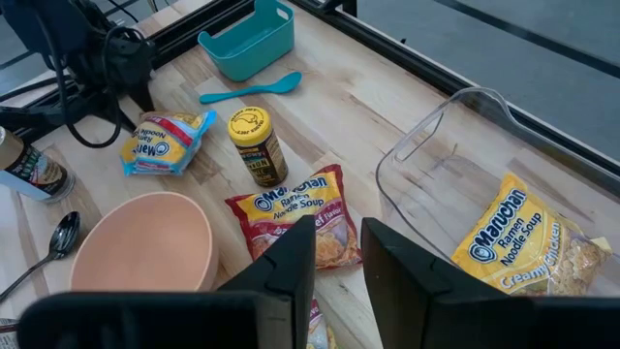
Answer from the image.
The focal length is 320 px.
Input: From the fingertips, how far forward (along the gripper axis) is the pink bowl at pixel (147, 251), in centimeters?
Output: 22.3 centimeters
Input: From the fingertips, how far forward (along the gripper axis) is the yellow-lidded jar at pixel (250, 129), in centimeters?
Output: 23.7 centimeters
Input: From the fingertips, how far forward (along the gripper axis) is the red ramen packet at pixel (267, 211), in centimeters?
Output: 21.9 centimeters
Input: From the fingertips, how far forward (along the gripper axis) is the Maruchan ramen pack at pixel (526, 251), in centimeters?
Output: 14.6 centimeters
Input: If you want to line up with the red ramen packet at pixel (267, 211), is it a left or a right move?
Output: left
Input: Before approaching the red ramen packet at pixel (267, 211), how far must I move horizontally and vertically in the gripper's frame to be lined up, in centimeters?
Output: left by 5.7 centimeters; down by 10.5 centimeters
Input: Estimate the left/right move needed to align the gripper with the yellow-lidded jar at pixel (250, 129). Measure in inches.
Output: left by 2.9 inches
